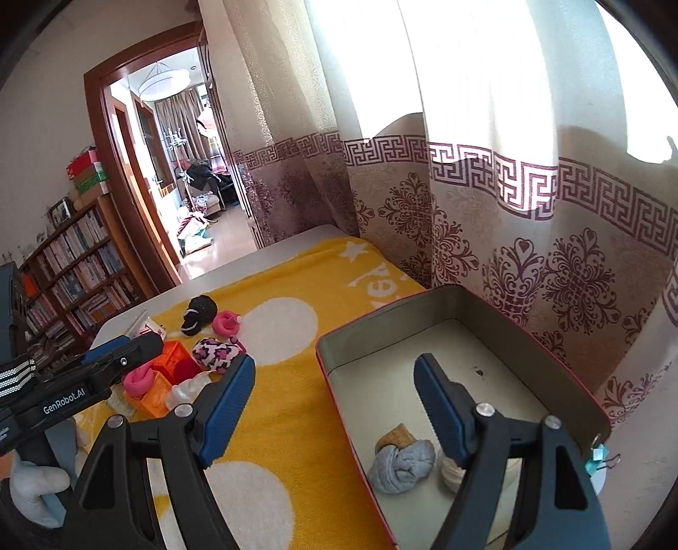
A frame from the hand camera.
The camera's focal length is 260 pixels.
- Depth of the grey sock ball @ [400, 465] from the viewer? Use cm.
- Roughly 15.0 cm from the viewpoint.
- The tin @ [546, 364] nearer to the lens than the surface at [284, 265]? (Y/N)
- Y
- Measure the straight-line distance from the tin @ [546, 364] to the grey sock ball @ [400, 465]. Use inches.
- Around 6.0 in.
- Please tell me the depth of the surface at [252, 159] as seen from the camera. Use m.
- The depth is 0.621 m.
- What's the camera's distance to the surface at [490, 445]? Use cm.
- That's 5.4 cm.
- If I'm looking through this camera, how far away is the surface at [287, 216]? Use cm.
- Around 71.7 cm.
